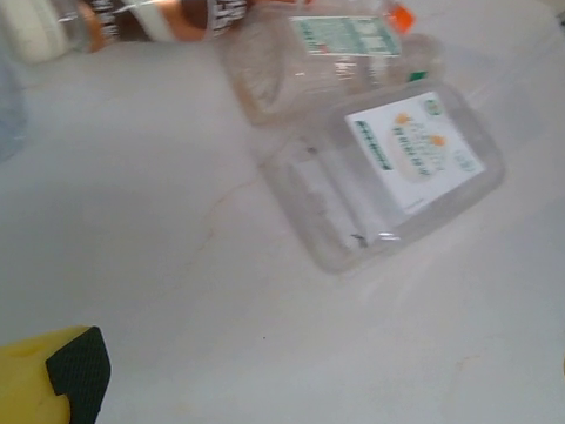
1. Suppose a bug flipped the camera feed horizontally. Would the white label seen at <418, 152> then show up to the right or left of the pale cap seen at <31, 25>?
left
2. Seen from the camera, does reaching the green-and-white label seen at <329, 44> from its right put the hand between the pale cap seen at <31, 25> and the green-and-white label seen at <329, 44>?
no
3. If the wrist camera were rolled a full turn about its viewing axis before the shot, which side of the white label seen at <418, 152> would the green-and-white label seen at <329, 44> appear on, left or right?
left
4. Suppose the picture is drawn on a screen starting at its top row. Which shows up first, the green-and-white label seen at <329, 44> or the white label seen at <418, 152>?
the green-and-white label
